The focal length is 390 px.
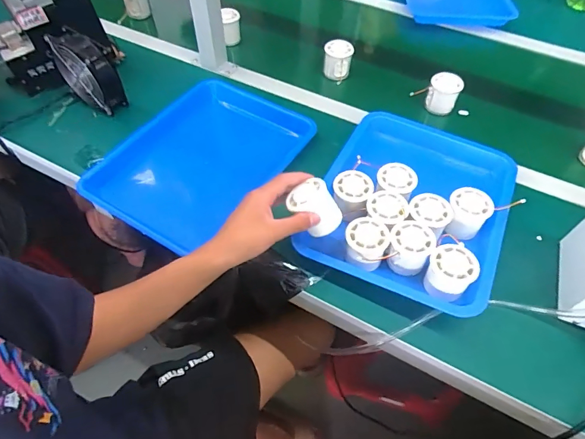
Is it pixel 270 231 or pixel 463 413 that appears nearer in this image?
pixel 270 231

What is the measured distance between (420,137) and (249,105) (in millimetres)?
310

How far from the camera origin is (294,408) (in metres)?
1.082

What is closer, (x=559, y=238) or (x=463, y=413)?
(x=559, y=238)

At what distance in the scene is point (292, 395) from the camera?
3.624 feet

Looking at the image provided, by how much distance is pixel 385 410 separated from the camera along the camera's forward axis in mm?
1090

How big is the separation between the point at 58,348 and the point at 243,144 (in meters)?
0.440

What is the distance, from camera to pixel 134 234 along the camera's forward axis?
114.3 centimetres

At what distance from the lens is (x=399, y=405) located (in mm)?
1031

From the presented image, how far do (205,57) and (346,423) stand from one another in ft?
3.327

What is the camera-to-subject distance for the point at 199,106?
709mm

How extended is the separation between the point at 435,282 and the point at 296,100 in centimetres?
45.2

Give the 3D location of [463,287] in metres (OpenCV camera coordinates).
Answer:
(0.211, 0.083, 0.486)

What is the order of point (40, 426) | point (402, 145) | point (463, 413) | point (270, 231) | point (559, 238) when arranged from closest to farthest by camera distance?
1. point (40, 426)
2. point (270, 231)
3. point (559, 238)
4. point (402, 145)
5. point (463, 413)

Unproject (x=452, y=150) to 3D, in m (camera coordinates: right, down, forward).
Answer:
(0.276, -0.118, 0.678)

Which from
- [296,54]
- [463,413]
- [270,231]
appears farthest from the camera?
[463,413]

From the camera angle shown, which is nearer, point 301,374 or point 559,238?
point 559,238

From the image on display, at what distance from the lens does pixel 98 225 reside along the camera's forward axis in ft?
3.324

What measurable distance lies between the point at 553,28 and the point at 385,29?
47.7cm

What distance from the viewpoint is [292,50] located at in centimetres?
93.7

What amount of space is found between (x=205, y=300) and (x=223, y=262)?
0.230 m

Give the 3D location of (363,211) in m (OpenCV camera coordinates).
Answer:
(0.101, -0.011, 0.560)

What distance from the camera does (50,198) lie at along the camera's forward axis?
36.41 inches
